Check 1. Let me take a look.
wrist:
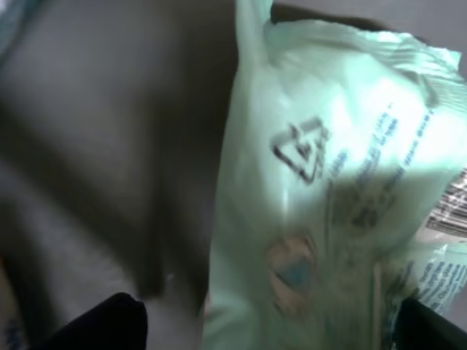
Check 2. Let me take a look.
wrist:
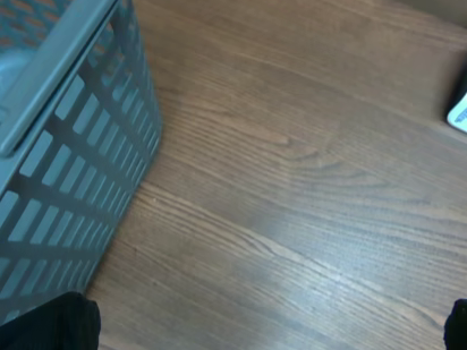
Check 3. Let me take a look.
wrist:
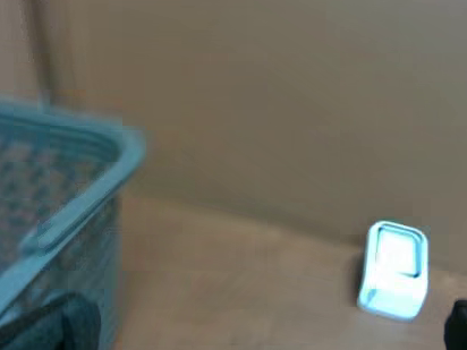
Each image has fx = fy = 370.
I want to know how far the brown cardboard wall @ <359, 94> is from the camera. 55.1 cm.
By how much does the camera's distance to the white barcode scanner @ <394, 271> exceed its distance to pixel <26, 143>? 14.9 cm.
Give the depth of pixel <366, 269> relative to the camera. 52.8 cm.
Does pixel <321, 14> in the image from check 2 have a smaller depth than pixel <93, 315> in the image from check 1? No.
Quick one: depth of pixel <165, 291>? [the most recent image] 54.4 cm.
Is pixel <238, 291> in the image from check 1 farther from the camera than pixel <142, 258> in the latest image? No.
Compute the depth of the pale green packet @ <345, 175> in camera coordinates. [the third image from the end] 7.2 cm.
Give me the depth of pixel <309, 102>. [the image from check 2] 46.4 cm.
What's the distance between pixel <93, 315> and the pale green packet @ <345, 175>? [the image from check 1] 6.1 cm.
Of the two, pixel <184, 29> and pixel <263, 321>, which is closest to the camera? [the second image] Pixel <263, 321>.
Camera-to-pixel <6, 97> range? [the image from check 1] 8.6 cm.
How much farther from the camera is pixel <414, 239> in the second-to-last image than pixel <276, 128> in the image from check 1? 34.2 cm.
